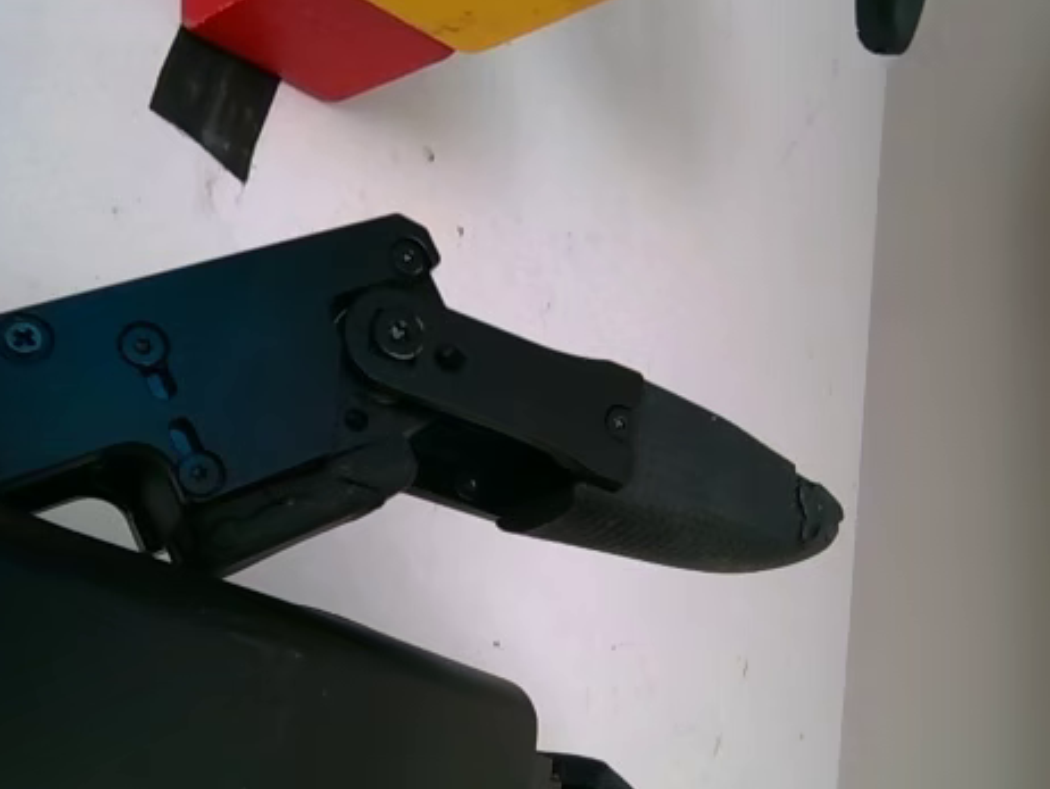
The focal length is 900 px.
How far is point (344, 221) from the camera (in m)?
0.251
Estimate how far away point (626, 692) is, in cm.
37.4
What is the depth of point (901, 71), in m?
0.898
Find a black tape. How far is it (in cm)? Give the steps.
Position in the image: (210, 92)
Opposite edges: (160, 77), (263, 130)
Size in pixels = sqrt((263 - 160)^2 + (130 - 77)^2) = 116 px
Real size: about 2.9 cm
Depth = focal length * real size / size in pixels = 900 * 2.9 / 116 = 22.5 cm
